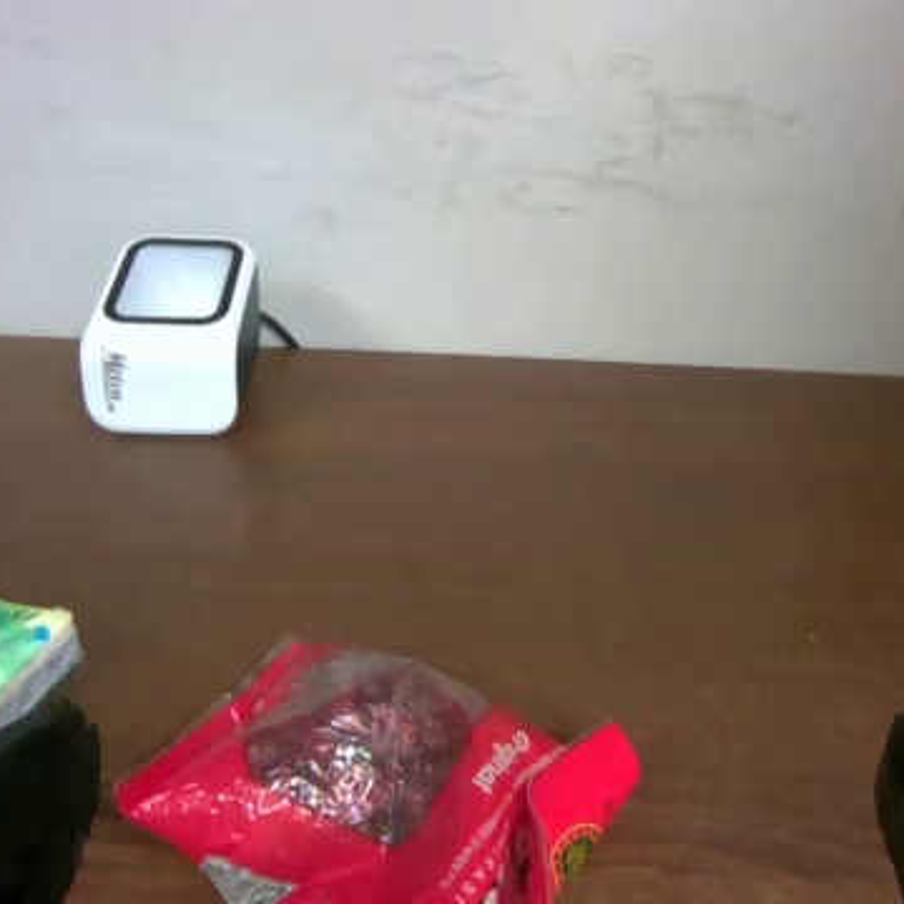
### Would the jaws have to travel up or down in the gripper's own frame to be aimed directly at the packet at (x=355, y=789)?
You'd move down.

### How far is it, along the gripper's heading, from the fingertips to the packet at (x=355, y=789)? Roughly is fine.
I'd say 11 centimeters.

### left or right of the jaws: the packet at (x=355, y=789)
That's left.

